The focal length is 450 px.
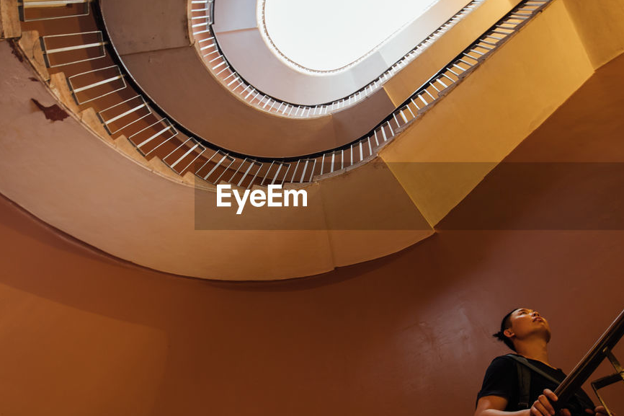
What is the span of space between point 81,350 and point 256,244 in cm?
190

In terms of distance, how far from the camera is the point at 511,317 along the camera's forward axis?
2.79 metres

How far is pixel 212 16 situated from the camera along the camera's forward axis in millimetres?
7416

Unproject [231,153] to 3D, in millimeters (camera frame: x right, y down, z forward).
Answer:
(-923, -639, 5218)

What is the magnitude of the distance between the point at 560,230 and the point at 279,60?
719 centimetres

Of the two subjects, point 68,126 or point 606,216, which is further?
point 606,216

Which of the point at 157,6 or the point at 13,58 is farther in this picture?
the point at 157,6

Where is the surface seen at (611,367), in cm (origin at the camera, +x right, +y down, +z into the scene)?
(286, 152, 417)

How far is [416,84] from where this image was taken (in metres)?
8.27

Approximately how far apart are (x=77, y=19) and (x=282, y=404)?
5301 mm

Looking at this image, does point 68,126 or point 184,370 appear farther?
point 184,370

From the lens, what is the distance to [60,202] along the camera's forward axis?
4.10 metres

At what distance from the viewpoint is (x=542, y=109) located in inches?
174

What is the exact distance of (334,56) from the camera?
15.4m

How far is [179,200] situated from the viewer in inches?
170

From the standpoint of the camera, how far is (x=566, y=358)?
4137mm

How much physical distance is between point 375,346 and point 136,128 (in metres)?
4.41

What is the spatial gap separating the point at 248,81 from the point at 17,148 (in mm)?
6327

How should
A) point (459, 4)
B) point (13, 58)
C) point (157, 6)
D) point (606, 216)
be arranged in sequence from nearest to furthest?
1. point (13, 58)
2. point (606, 216)
3. point (157, 6)
4. point (459, 4)

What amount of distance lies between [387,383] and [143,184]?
10.2ft

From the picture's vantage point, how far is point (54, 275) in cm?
432

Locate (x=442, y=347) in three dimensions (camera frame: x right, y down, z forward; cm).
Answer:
(136, 145, 464)

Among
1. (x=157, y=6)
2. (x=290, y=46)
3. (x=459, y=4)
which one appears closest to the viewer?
(x=157, y=6)
